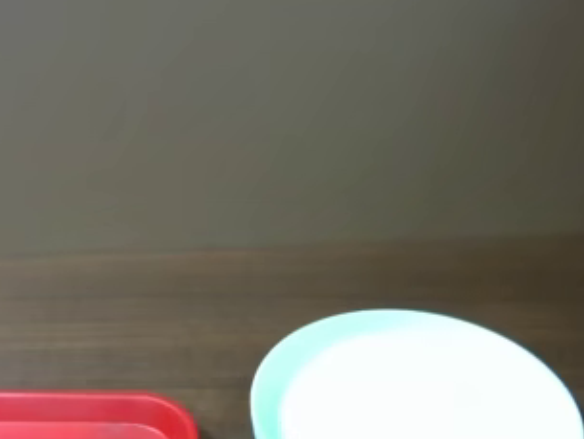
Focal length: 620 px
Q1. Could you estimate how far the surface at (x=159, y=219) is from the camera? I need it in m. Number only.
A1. 0.609

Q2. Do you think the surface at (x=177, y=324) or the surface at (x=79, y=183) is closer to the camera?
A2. surface at (x=177, y=324)

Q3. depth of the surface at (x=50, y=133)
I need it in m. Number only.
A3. 0.572

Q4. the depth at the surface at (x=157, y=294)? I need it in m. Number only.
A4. 0.539

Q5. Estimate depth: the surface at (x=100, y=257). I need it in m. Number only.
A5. 0.613

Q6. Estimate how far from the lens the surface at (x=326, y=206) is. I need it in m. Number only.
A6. 0.610

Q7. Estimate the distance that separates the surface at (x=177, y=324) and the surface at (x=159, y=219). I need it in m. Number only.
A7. 0.151

